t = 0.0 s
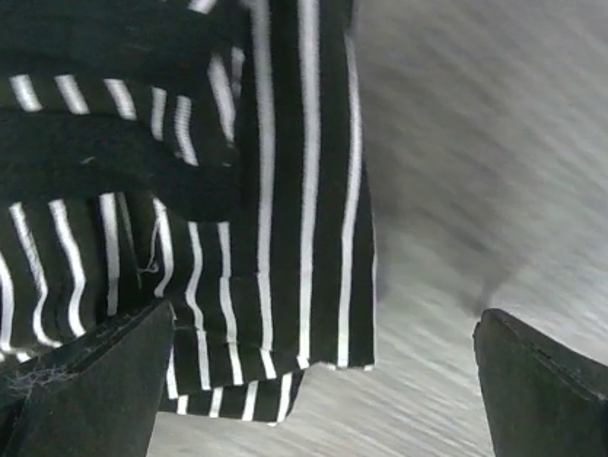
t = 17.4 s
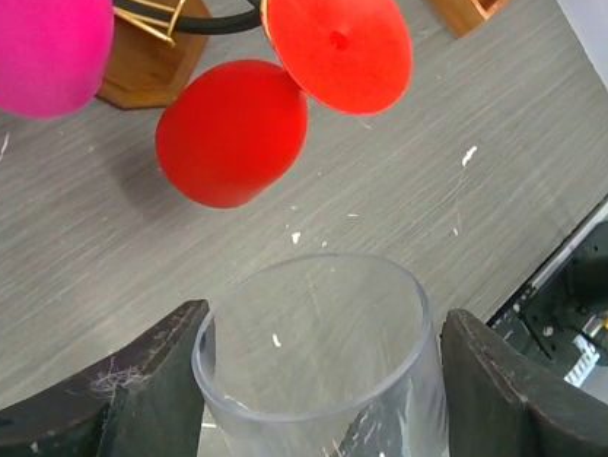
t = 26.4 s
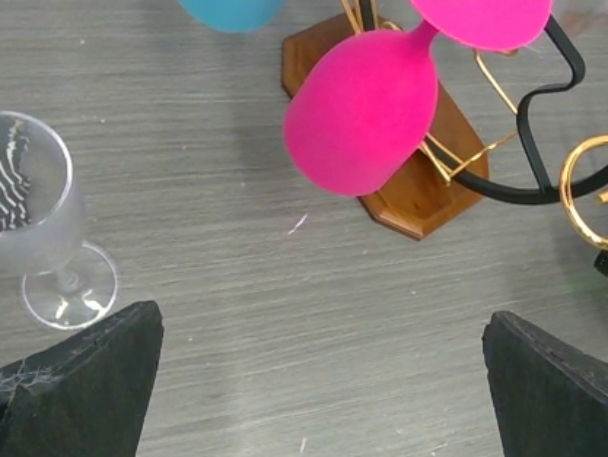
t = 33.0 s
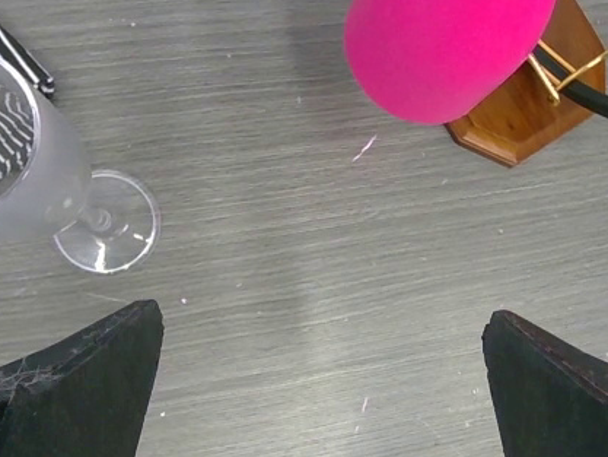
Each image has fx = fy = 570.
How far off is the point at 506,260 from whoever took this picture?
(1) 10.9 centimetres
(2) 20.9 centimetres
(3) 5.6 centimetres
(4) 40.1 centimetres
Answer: (4) 40.1 centimetres
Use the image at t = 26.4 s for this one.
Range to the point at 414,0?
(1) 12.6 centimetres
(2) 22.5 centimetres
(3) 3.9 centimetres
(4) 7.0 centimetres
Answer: (2) 22.5 centimetres
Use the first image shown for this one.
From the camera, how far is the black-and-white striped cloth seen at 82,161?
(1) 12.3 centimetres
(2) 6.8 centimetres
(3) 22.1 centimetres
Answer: (1) 12.3 centimetres
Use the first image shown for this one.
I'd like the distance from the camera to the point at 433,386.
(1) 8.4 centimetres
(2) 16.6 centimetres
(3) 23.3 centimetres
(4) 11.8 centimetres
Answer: (2) 16.6 centimetres
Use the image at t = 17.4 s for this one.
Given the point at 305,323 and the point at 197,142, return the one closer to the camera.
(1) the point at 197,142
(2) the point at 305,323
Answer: (2) the point at 305,323
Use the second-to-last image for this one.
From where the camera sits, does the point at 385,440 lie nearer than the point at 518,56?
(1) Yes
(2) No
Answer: (1) Yes
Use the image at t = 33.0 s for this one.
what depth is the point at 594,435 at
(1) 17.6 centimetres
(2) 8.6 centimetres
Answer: (2) 8.6 centimetres
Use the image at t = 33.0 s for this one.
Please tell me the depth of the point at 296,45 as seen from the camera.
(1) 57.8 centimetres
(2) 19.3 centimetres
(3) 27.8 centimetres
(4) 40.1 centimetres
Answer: (4) 40.1 centimetres
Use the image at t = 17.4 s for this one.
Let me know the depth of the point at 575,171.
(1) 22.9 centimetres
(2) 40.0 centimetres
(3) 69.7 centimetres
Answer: (3) 69.7 centimetres
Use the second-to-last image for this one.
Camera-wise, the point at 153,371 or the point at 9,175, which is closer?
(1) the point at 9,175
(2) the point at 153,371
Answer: (2) the point at 153,371
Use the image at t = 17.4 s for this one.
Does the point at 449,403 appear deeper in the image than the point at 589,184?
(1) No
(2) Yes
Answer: (1) No
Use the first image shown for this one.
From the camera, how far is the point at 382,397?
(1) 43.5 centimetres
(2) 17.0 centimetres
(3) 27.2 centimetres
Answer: (2) 17.0 centimetres
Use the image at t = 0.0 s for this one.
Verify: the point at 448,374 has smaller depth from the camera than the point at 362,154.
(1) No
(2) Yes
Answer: (1) No
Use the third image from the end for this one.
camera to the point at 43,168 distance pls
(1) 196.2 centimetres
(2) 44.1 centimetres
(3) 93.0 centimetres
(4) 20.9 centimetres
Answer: (2) 44.1 centimetres
